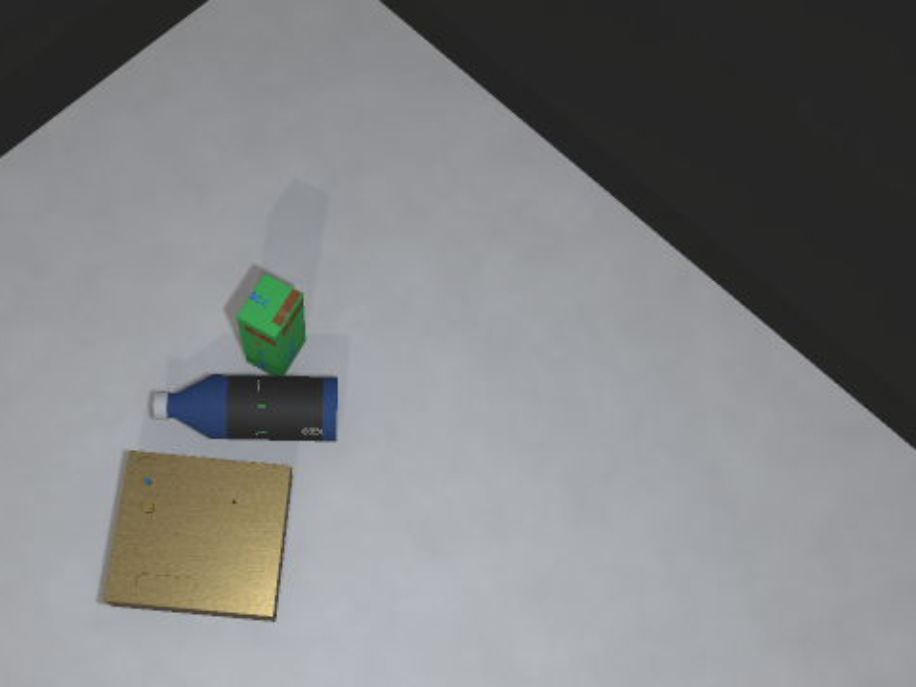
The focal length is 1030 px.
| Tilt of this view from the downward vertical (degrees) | 22° |
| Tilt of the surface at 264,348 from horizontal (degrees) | 90° |
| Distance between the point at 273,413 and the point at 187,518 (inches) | 5.3 in |
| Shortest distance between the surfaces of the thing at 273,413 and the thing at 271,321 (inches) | 0.3 in |
